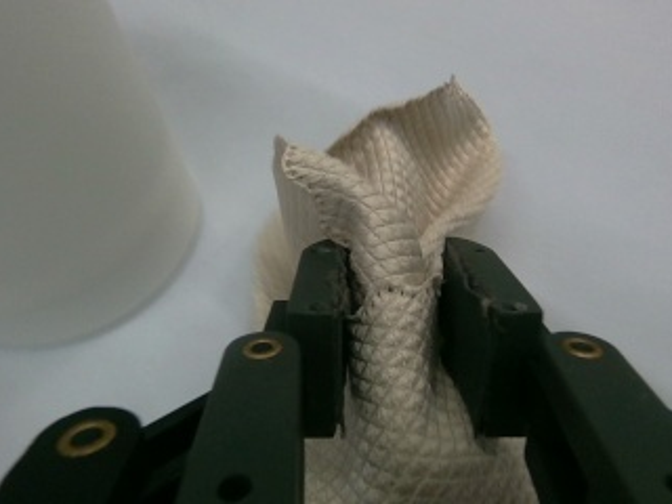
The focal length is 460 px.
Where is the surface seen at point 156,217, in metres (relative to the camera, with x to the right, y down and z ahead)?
(-0.055, -0.011, 0.143)

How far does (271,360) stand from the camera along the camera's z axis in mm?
67

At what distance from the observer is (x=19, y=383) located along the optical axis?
0.137m

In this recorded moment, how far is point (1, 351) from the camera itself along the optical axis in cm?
14.3

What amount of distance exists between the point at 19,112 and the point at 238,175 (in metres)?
0.085

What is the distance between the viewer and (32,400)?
0.134m

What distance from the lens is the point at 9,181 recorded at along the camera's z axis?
10.4cm

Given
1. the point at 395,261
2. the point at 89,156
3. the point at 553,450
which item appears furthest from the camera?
the point at 89,156

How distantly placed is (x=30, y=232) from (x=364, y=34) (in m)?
0.173

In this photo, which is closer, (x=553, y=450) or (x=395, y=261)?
(x=553, y=450)

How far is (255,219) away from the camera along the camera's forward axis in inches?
6.48

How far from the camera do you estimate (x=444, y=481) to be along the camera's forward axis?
7.5cm

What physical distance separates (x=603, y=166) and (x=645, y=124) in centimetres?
3.2

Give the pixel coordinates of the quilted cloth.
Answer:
(397,198)

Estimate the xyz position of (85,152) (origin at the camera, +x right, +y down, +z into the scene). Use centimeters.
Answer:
(-6.1, -2.4, 11.3)

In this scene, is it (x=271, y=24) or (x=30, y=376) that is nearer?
(x=30, y=376)

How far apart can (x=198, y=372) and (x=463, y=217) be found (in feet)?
0.288

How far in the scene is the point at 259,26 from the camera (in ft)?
0.764
